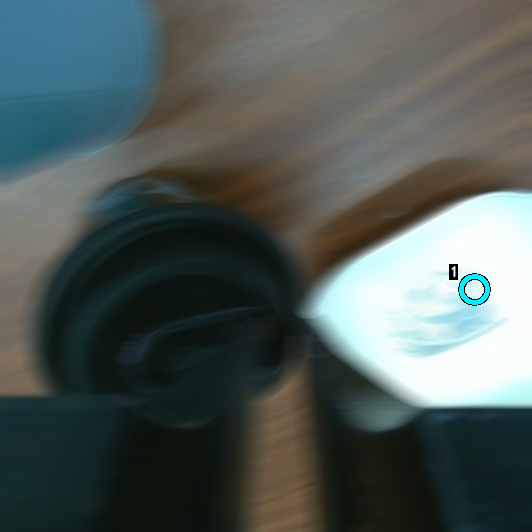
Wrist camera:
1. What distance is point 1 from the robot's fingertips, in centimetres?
around 14.5 centimetres
